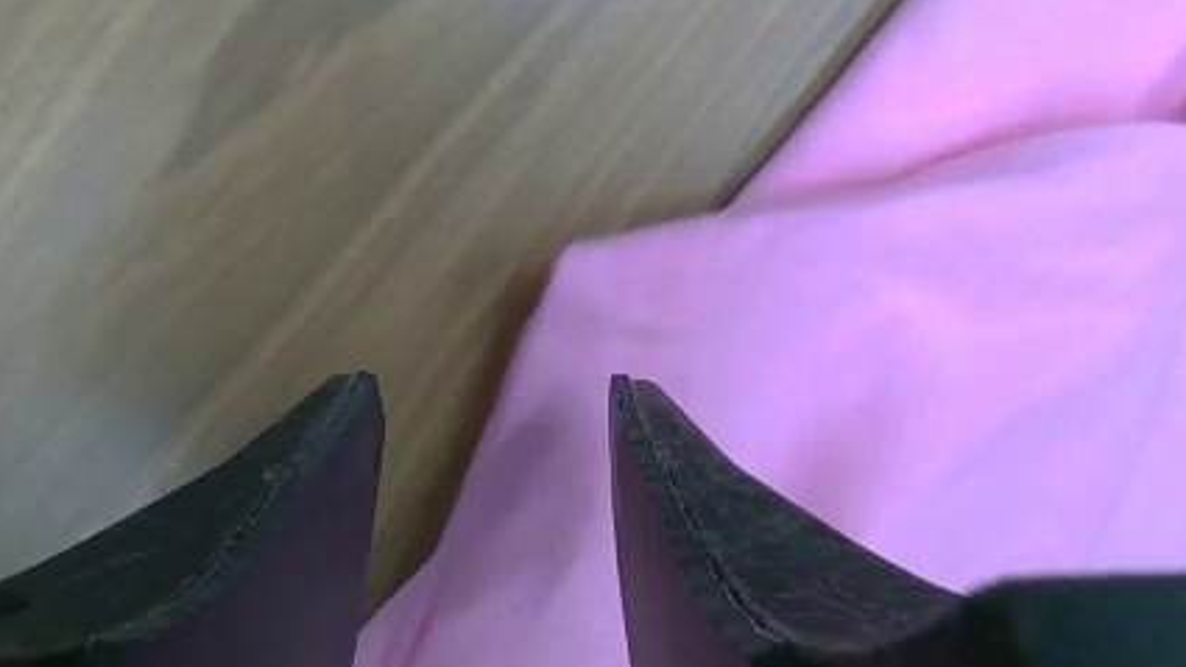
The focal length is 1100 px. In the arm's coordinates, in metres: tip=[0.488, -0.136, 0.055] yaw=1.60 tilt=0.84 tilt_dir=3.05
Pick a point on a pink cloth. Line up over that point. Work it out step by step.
Pink cloth: at (1064, 302)
Where the gripper would land: (475, 367)
Error right in the image ~ 0.098 m
Error up in the image ~ 0.010 m
Image right, in the arm's axes = (cos(yaw), sin(yaw)) = (cos(1.60), sin(1.60)) = (-0.029, 1.000)
Image up, in the arm's axes = (-sin(yaw), cos(yaw)) = (-1.000, -0.029)
Move = error right * image right + error up * image up = 0.098 * (-0.029, 1.000) + 0.010 * (-1.000, -0.029) = (-0.013, 0.098) m
New position = tip + move = (0.488, -0.136) + (-0.013, 0.098) = (0.475, -0.038) m
Length of the move = sqrt((-0.013)**2 + 0.098**2) = 0.099 m
Lined up before moving (within 0.02 m)? 0.099 >= 0.02, so no
